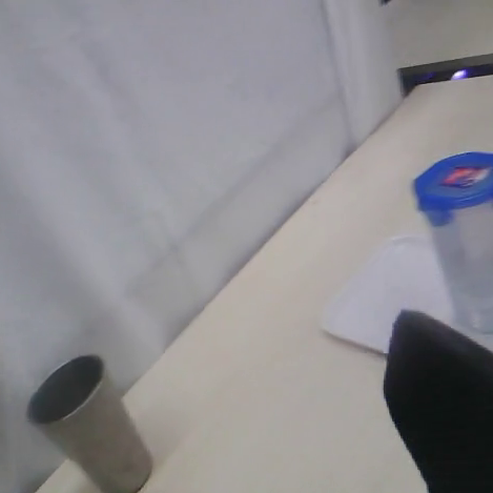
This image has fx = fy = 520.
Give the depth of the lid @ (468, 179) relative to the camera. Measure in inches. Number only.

18.9

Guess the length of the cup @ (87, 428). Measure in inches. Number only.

6.0

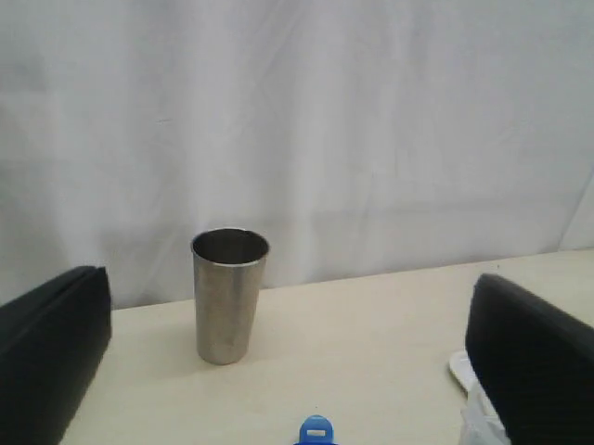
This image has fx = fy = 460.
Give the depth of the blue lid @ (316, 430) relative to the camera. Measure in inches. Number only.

18.2

